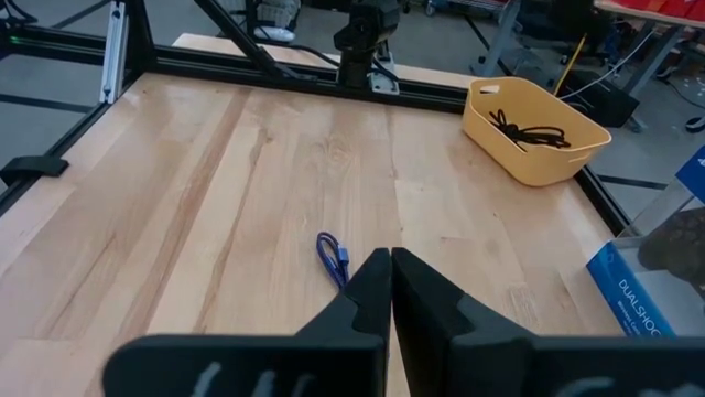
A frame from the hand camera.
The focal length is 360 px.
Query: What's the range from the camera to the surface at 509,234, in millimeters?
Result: 438 mm or so.
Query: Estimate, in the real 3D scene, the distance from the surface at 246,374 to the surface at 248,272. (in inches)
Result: approx 12.8 in
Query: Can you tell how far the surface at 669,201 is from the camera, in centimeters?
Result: 33.3 cm or so.
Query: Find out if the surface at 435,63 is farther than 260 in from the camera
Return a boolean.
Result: False
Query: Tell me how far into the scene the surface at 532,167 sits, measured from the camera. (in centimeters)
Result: Roughly 49.1 cm.
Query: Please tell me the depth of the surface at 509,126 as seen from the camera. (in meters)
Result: 0.586 m.
